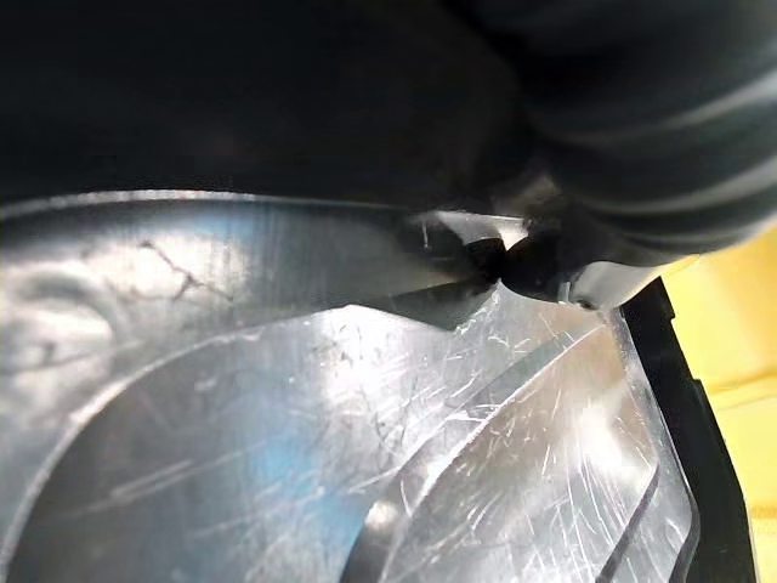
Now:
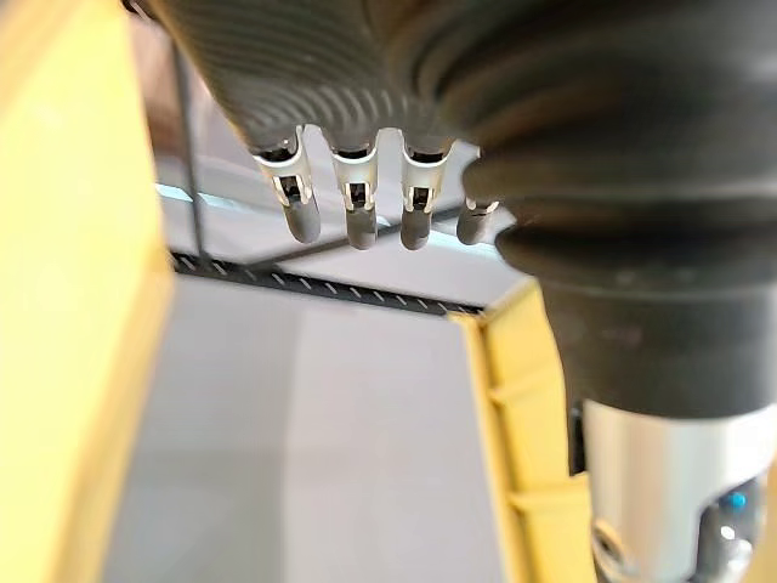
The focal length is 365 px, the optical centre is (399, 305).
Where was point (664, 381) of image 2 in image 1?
on the gripper
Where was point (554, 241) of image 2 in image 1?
on the gripper
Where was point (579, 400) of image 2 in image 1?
on the gripper
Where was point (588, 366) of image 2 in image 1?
on the gripper
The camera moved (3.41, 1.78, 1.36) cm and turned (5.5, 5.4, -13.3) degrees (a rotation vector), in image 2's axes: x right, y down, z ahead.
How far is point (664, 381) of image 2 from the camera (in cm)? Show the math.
Same point in image 1: it moves with the camera, so can't triangulate
Depth ≈ 5.3 cm
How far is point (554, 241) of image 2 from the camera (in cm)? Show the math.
Same point in image 1: it moves with the camera, so can't triangulate
Depth ≈ 6.0 cm
